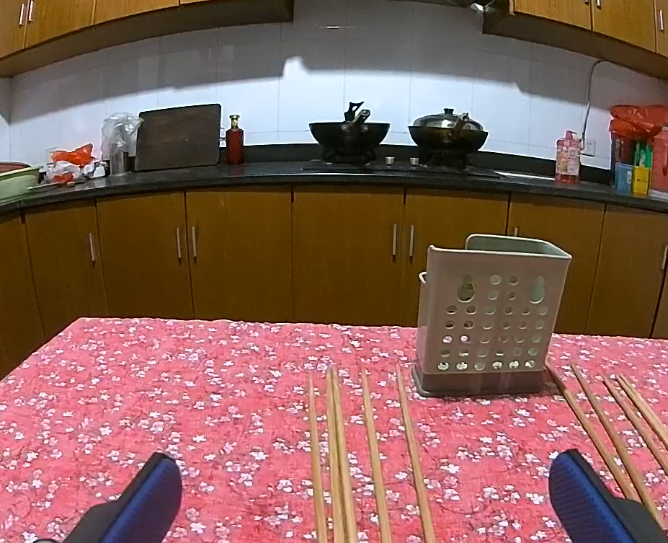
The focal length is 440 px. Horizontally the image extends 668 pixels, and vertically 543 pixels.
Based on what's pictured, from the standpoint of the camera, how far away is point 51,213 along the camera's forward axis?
148.3 centimetres

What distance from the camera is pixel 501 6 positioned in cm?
155.7

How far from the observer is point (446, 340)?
0.385 metres

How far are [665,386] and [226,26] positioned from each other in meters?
2.118

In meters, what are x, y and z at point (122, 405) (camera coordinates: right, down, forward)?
(-0.201, 0.119, 0.370)

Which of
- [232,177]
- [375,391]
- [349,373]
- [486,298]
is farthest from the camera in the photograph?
[232,177]

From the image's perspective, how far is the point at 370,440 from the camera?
0.324 meters

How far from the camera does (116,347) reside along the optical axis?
48.3 centimetres

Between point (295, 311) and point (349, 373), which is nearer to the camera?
point (349, 373)

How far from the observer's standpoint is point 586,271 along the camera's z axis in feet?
5.016

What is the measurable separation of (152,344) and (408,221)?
3.709 feet

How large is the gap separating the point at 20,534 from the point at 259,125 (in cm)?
194.0

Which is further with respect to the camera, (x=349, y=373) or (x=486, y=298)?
(x=349, y=373)

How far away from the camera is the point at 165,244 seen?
1.521m

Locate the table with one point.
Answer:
(81, 440)

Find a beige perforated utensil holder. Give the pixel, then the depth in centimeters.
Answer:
[488, 324], 37.9 centimeters

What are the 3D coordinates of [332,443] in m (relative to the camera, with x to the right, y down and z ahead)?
(-0.002, 0.132, 0.324)

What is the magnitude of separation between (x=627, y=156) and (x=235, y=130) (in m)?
1.878

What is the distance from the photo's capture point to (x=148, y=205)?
1481mm
